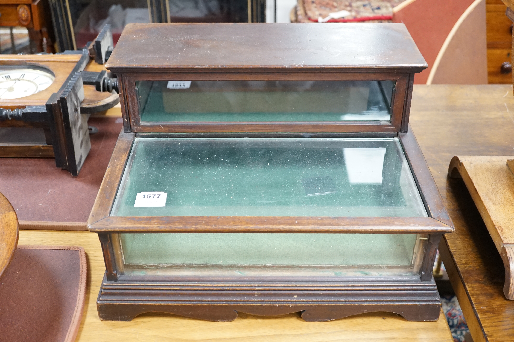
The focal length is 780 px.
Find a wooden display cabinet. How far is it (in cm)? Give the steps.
Pixel: (268, 174)
Endpoints: (108, 166), (435, 187)
Size in the image = √((435 - 108)² + (187 - 166)²) = 328 px
True size ≈ 45.7 cm
Distance = focal length · true size / size in the image = 780 · 45.7 / 328 = 108.7 cm
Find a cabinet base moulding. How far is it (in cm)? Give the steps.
Pixel: (269, 300)
Endpoints: (96, 303), (438, 300)
Size in the image = √((438 - 96)² + (303 - 300)²) = 342 px
True size ≈ 45.9 cm
Distance = focal length · true size / size in the image = 780 · 45.9 / 342 = 104.7 cm
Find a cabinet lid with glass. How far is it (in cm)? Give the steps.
Pixel: (265, 77)
Endpoints: (106, 66), (422, 69)
Size in the image = √((422 - 106)² + (69 - 66)²) = 316 px
True size ≈ 47.2 cm
Distance = focal length · true size / size in the image = 780 · 47.2 / 316 = 116.5 cm
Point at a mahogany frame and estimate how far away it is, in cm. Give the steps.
Pixel: (267, 287)
Endpoints: (105, 262), (434, 259)
Size in the image = √((434 - 105)² + (262 - 259)²) = 329 px
True size ≈ 44.1 cm
Distance = focal length · true size / size in the image = 780 · 44.1 / 329 = 104.6 cm
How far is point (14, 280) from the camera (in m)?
1.104
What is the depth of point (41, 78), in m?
1.364
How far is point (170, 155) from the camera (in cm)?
114.1
